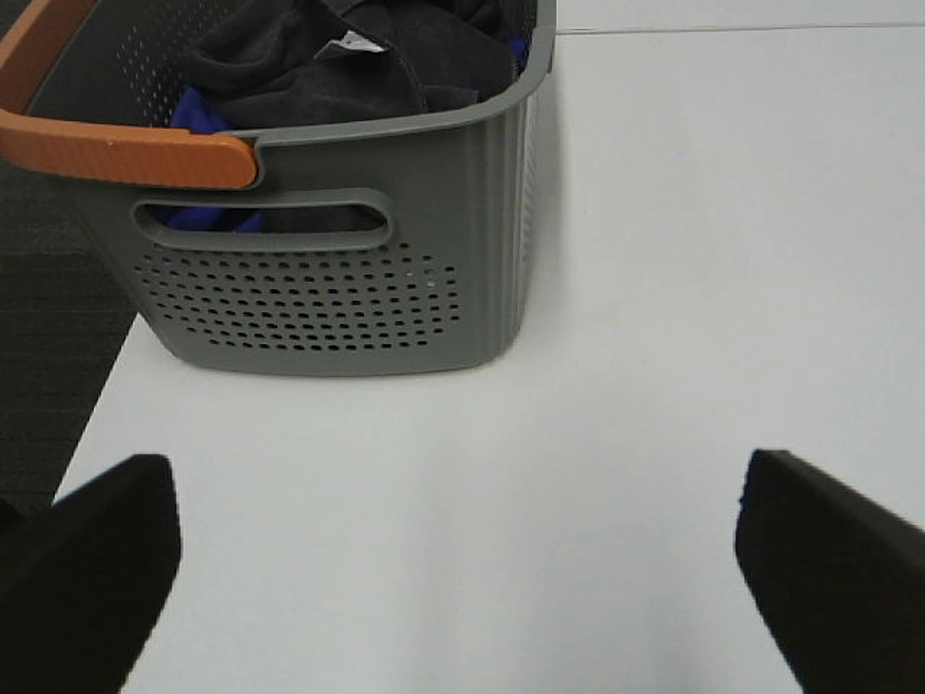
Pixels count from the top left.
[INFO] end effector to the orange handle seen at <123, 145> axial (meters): 0.20
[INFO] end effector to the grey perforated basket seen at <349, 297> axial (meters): 0.25
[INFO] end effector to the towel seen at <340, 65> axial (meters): 0.36
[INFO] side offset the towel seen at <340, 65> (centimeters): 7 left
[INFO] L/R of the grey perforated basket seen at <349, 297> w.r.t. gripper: left
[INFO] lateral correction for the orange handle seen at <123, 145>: left
